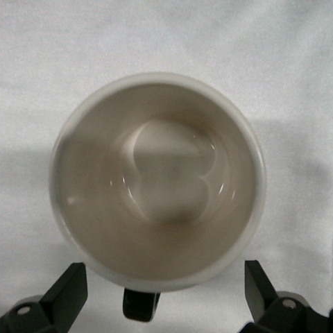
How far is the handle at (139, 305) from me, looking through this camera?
0.144 meters
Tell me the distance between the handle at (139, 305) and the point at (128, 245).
0.032 meters
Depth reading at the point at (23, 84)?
0.213 meters
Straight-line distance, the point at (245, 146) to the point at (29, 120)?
0.164 meters
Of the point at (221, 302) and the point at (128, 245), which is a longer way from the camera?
the point at (221, 302)
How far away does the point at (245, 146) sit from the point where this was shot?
0.186 meters
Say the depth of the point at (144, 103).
0.174 meters
